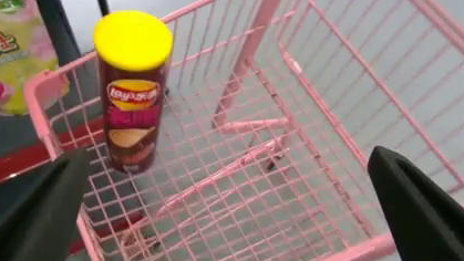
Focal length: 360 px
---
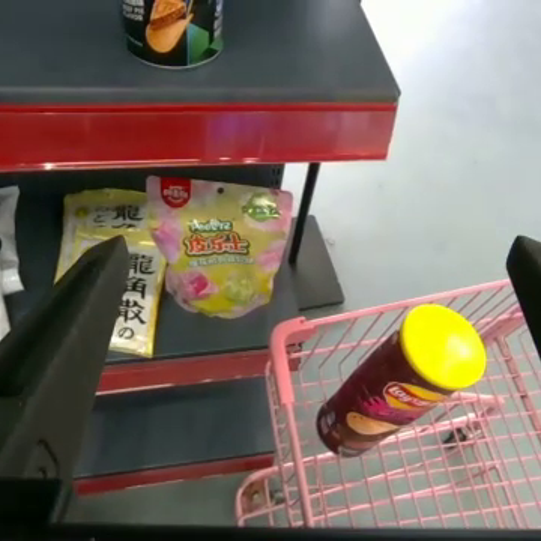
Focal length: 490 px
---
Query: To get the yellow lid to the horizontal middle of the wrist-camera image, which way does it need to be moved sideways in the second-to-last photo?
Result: right
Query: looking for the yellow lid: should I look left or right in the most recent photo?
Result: right
